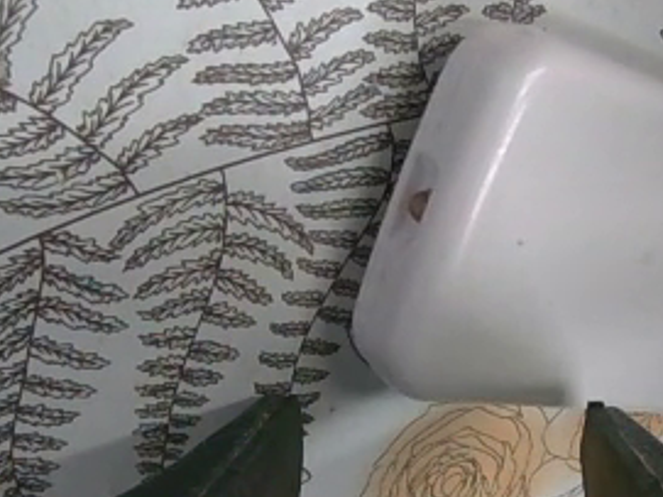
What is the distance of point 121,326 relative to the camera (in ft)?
0.439

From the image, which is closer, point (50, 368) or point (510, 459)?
point (50, 368)

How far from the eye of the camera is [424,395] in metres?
0.138

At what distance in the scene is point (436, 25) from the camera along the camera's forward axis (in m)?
0.135

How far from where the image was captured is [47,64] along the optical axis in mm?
117

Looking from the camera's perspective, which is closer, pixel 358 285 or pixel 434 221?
pixel 434 221

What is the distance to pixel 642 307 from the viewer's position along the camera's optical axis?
0.147 meters

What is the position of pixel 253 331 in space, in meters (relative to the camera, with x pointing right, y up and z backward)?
(-0.011, -0.012, -0.143)

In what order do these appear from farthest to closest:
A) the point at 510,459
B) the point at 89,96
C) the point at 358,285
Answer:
the point at 510,459 > the point at 358,285 > the point at 89,96

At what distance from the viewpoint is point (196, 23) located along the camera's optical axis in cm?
12.2

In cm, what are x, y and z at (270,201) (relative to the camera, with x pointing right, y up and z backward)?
(-0.8, 0.6, -13.6)

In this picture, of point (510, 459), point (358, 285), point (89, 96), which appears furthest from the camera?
point (510, 459)

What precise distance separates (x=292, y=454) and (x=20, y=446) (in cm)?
3.8

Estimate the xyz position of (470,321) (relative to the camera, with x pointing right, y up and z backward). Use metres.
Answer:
(0.019, -0.010, -0.132)

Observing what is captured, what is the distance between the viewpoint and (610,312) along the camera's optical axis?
0.144 metres

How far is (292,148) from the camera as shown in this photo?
13.4cm

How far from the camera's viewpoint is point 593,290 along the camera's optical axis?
14.0 centimetres

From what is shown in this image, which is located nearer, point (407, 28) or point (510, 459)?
point (407, 28)

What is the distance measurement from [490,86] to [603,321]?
4.5 cm

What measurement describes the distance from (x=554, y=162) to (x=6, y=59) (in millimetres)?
68

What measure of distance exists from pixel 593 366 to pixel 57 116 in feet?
0.282
